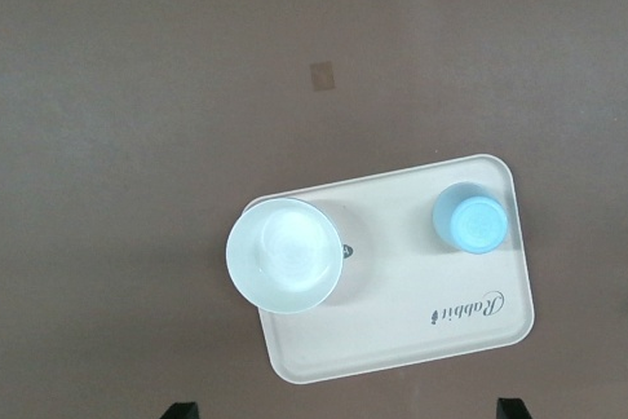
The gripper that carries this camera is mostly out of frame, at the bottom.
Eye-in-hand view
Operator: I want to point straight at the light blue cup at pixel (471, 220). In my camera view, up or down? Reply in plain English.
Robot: Up, in the image.
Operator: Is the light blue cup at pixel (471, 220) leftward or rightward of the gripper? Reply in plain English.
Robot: The answer is right.
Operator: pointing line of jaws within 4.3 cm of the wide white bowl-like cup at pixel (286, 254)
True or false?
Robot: False.
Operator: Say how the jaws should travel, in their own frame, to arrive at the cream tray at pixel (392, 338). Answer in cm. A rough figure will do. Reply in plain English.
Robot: Using the gripper's own axes, the move from the fingertips to the cream tray at pixel (392, 338) is 2 cm right, 11 cm down and 41 cm forward.
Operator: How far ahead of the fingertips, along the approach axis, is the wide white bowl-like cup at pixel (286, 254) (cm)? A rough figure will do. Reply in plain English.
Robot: The wide white bowl-like cup at pixel (286, 254): 38 cm.
